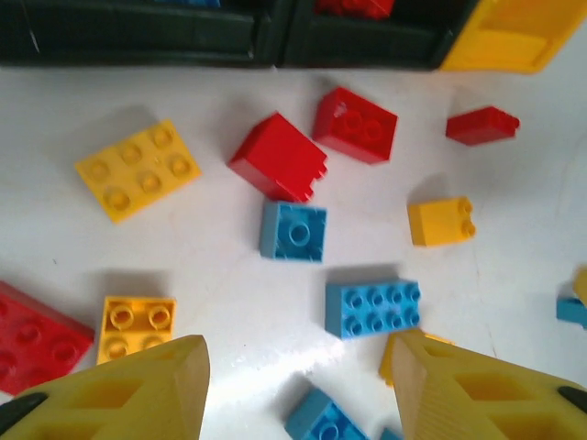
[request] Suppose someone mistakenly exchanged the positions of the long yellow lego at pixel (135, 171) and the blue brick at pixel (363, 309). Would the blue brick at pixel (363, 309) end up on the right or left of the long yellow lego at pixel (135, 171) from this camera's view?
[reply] left
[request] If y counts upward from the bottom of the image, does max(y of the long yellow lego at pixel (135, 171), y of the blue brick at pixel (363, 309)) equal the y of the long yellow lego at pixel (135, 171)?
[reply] yes
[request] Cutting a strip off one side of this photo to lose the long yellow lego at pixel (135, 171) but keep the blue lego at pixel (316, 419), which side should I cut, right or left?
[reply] left
